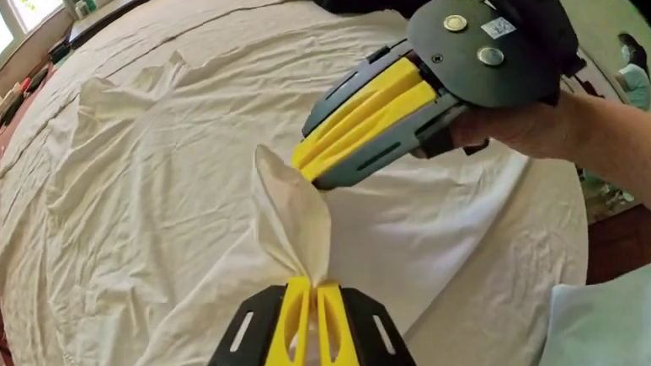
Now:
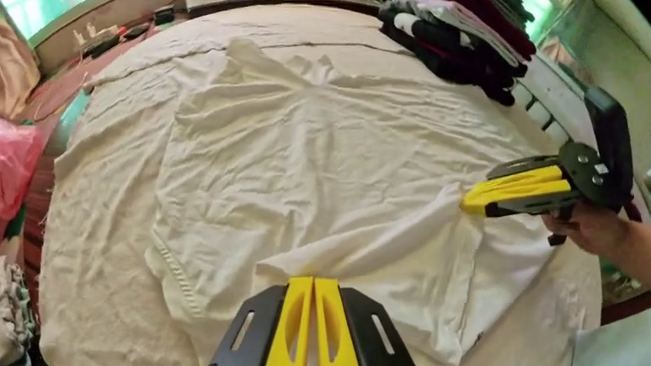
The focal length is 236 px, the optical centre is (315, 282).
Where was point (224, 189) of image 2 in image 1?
[91, 276]
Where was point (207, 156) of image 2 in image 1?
[72, 245]
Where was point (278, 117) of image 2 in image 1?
[120, 167]
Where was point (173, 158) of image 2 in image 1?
[51, 260]
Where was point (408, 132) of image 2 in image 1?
[269, 110]
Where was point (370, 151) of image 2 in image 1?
[213, 166]
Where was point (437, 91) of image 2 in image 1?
[326, 32]
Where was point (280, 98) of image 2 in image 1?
[122, 139]
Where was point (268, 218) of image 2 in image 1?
[120, 298]
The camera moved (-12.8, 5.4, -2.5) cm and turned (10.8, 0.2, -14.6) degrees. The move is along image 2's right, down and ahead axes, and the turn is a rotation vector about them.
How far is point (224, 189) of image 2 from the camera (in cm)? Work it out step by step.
Match in image 1: (91, 276)
Lens distortion: too large to triangulate
Depth by eye ≈ 18.7 cm
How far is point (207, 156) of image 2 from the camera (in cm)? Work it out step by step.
Match in image 1: (72, 245)
Lens distortion: too large to triangulate
Depth by eye ≈ 19.4 cm
